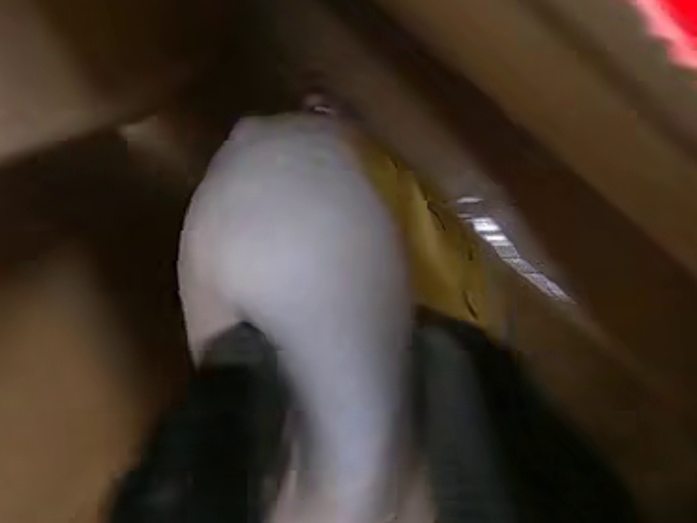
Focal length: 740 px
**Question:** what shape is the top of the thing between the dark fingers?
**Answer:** rounded and bulbous

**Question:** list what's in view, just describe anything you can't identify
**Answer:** A pale rounded object, two dark gripper fingers, something yellow behind it, brown surfaces and a bit of red in the top right corner.

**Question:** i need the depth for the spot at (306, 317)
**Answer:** Roughly 8.8 cm.

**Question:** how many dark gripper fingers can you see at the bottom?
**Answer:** There are two dark fingers.

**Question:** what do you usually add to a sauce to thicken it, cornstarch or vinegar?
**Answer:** cornstarch

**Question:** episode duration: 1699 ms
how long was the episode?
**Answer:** The episode lasted 1699 ms.

